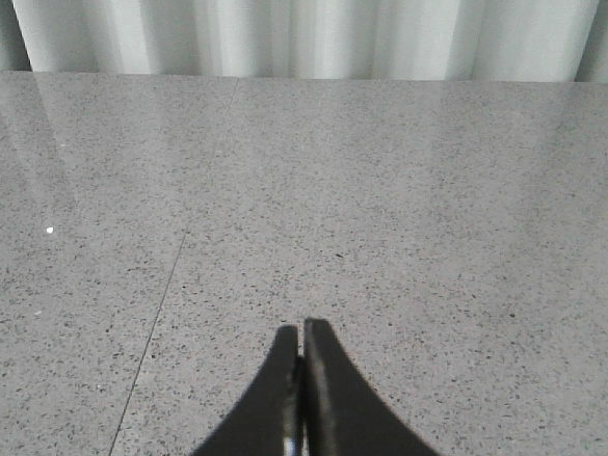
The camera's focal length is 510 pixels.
Input: What's the distance from my viewpoint to the surface at <458, 319>?
Output: 34.6 centimeters
Input: Where along the depth axis is the surface at <326, 141>, counting from the camera?
Output: 54.0 centimeters
Input: I want to know how far the surface at <208, 264> is from the camera.
Output: 38.4 centimeters
Input: Would you say the surface at <211, 179> or the surface at <170, 251> is farther from the camera?
Output: The surface at <211, 179>
Input: Check whether the distance from the camera to the surface at <358, 129> is below 27 centimeters. Yes or no?
Output: No
Input: Between the surface at <170, 251> and the surface at <208, 264>, what's the distance?
Output: 3.4 centimeters
